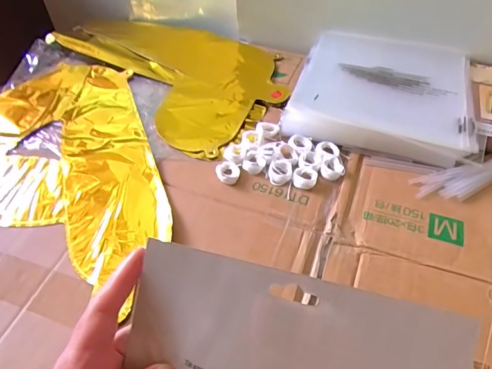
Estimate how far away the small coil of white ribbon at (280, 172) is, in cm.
45.9
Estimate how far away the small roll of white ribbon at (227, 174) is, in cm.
45.9
